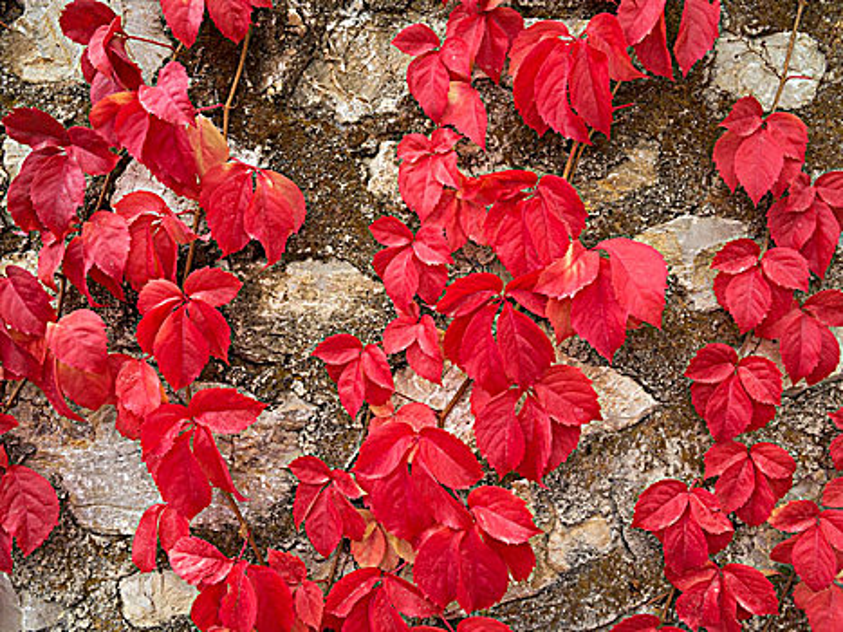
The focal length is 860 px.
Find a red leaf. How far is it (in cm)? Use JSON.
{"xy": [600, 313], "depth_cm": 84.8}
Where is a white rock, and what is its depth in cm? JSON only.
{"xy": [92, 470], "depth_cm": 93.6}
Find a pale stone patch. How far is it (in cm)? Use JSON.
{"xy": [768, 67], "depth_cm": 93.1}
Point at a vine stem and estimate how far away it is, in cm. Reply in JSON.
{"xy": [233, 83], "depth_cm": 92.0}
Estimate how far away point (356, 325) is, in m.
0.94
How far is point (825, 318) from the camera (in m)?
0.93
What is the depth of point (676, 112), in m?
0.94
